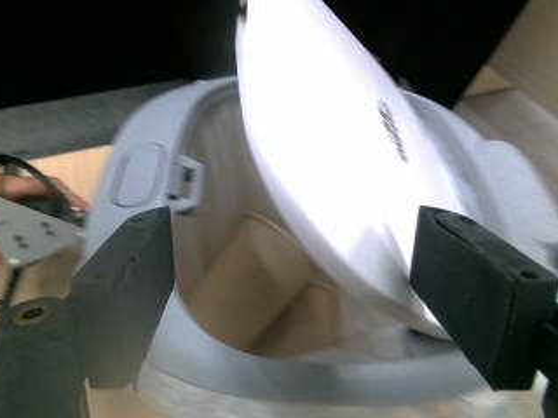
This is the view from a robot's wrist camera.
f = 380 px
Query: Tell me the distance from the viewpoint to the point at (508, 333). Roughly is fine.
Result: Looks like 7 cm.
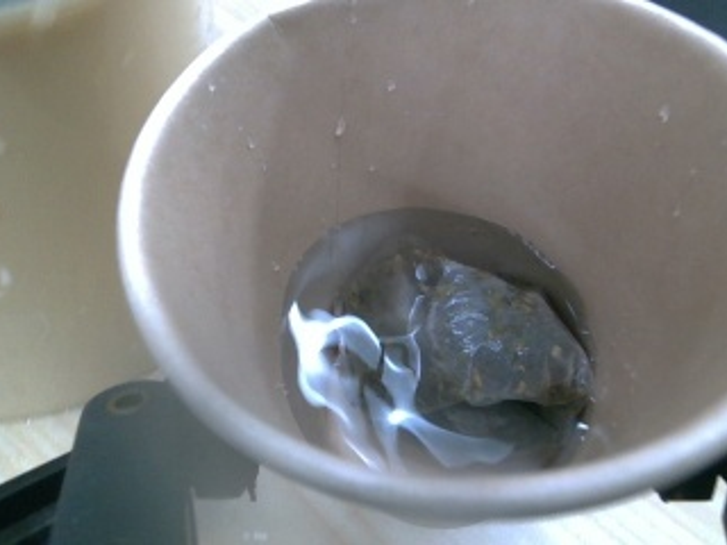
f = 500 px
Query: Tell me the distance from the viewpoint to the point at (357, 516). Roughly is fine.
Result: Looks like 15 cm.
